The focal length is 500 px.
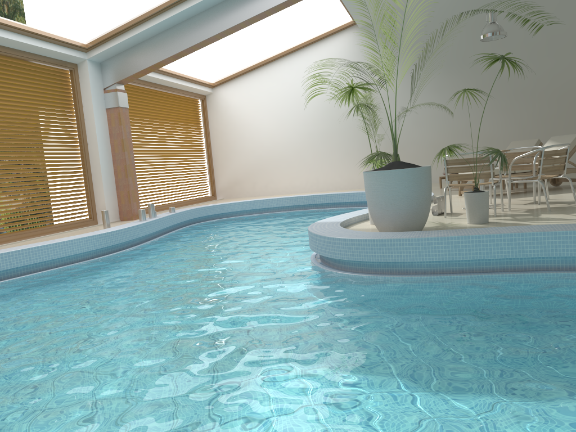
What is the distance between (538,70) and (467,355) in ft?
37.3

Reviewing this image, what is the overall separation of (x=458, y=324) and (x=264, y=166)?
1143 cm

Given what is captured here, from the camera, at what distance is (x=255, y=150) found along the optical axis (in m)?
14.1

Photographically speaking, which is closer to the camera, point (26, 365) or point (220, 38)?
point (26, 365)

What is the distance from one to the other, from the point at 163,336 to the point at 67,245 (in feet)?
12.7

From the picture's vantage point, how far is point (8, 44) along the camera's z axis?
7696mm

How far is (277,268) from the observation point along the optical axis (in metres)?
5.09

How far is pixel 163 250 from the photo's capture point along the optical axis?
7092 millimetres

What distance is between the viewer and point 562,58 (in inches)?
458

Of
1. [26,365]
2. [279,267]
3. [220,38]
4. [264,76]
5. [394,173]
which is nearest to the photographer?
[26,365]

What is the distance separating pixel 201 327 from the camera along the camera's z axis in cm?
335

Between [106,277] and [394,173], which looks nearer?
[394,173]

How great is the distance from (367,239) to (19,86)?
688cm

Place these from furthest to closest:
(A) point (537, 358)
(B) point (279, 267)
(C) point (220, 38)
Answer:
(C) point (220, 38) → (B) point (279, 267) → (A) point (537, 358)

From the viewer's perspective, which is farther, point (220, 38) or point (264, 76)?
point (264, 76)

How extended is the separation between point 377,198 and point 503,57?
1788 millimetres

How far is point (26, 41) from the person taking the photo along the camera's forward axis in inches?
309

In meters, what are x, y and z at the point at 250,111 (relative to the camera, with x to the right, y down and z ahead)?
(-1.07, -2.93, 14.00)

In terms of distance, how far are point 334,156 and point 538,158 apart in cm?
712

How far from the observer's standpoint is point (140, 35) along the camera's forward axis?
29.3ft

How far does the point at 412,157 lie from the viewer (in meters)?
12.9

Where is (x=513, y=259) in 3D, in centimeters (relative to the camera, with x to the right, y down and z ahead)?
(184, 35, 407)

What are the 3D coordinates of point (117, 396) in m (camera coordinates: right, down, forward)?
(-0.82, 0.87, 2.40)
